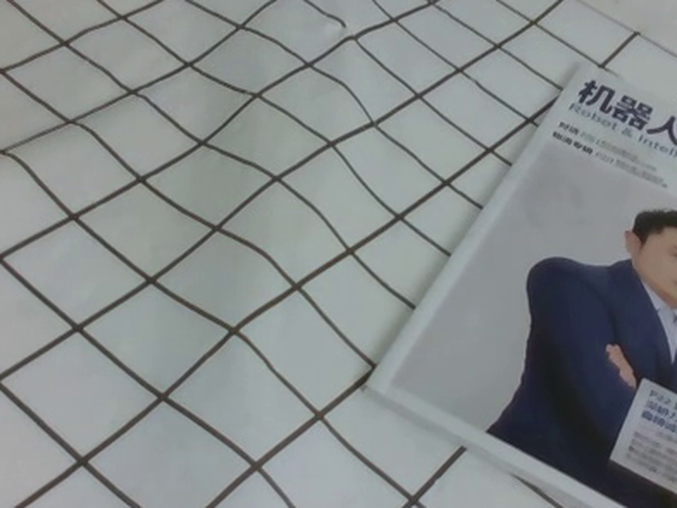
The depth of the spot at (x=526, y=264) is 48.6 cm.
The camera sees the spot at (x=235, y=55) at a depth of 55.3 cm.
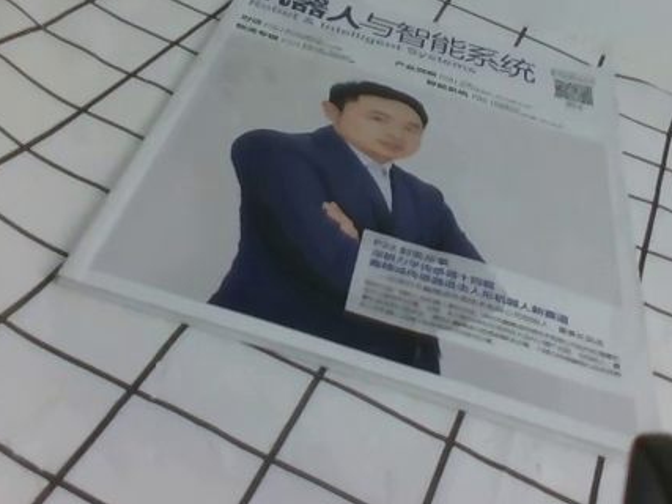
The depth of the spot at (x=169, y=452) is 28.2 cm.
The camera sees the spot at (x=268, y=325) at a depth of 33.0 cm.
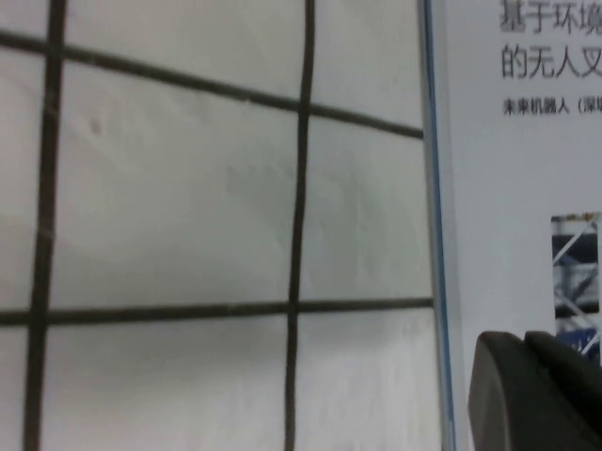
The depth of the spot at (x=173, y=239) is 12.3 cm.
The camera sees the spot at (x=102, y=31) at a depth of 11.7 cm.
